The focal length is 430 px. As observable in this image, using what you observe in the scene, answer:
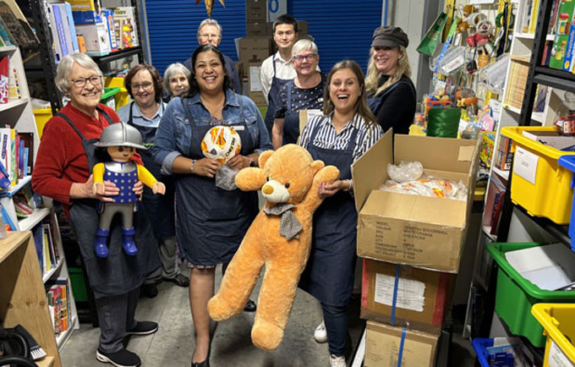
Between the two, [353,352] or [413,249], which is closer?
[413,249]

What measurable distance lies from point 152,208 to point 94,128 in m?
0.83

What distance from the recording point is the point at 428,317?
173 cm

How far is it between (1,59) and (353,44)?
4.25 metres

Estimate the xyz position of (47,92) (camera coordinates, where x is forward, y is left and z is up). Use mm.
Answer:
(2354, 1320, 500)

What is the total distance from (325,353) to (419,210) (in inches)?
44.0

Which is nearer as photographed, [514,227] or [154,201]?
[514,227]

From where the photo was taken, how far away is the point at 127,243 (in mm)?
2004

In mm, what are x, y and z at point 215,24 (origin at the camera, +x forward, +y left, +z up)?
(3451, 584, 1280)

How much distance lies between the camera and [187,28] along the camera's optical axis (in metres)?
5.55

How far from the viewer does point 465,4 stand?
134 inches

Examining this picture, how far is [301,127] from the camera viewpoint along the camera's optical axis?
2.31 meters

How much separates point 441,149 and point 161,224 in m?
1.73

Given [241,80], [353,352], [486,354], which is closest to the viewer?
[486,354]

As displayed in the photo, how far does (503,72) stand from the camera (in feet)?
8.77

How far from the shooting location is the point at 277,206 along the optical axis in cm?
176

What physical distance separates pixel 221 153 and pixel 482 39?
2.17 metres

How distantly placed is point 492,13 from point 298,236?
2297mm

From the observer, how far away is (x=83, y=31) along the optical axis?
2773 millimetres

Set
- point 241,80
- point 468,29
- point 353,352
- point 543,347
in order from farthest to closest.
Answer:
point 241,80, point 468,29, point 353,352, point 543,347

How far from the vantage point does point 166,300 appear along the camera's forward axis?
2771 millimetres

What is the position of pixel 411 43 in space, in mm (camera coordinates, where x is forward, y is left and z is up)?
(5020, -1455, 1643)

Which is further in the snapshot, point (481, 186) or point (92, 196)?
point (481, 186)
